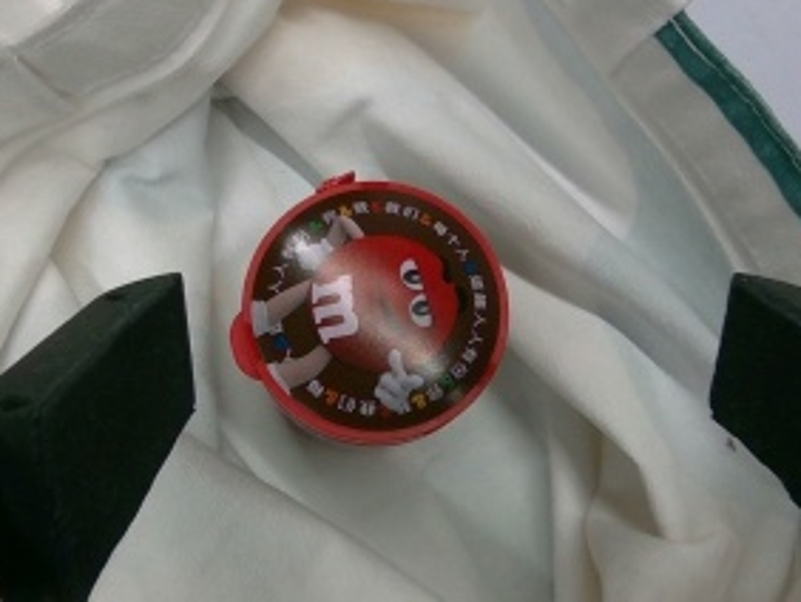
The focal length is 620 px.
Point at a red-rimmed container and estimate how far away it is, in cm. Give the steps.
Position in the image: (367, 330)
Opposite edges: (281, 406), (467, 219)
Apparent span = √((467 - 281)² + (406 - 219)²) = 264 px
Real span ≈ 6.4 cm
Distance = focal length × real span / apparent span = 620 × 6.4 / 264 = 15.0 cm
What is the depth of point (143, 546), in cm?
14.8
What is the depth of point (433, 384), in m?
0.141
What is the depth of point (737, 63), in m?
0.277
